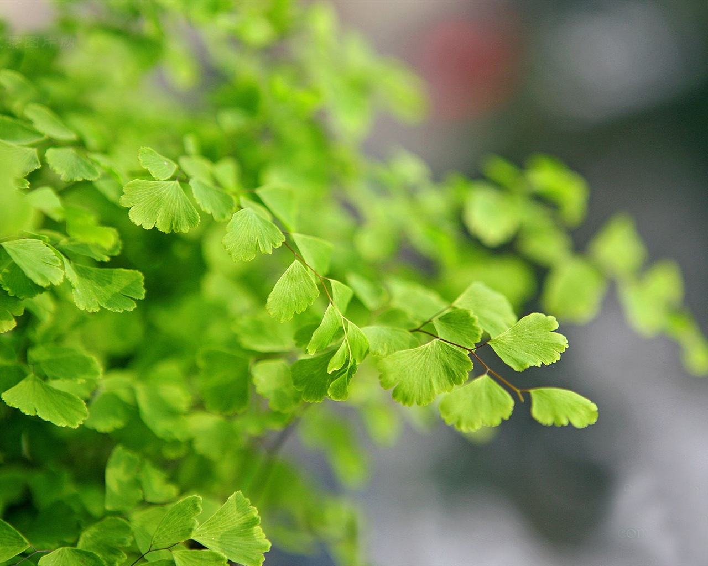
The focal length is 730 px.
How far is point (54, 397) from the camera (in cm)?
11.4
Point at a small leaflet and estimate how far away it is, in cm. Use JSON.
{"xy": [424, 371], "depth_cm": 11.0}
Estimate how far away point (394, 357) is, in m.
0.111
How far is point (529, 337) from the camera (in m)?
0.114
